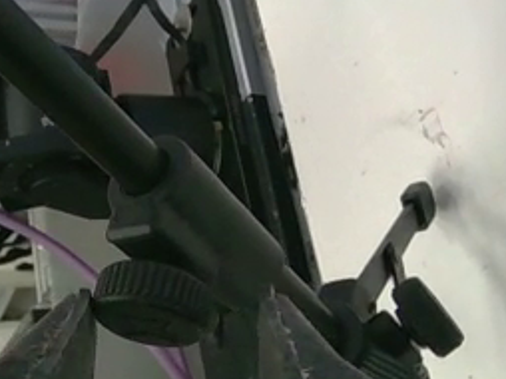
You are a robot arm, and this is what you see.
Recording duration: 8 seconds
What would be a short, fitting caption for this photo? Black clamp stand beside a pale surface
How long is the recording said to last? 8 seconds
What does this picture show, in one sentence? A black rod and clamp assembly with ridged and smooth adjustment parts sits in front of a pale, marked surface, with a purple cable at the left.
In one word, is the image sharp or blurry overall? Blurry
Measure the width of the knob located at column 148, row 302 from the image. Approx. 2.2 cm
